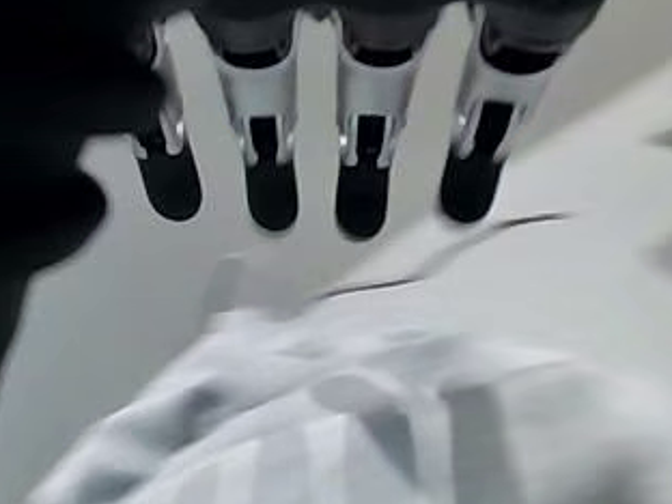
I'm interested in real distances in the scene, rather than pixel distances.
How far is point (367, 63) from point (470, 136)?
2.7 cm

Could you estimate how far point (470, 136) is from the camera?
14.7 cm

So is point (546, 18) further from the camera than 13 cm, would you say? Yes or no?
no

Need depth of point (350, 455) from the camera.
14.8 cm

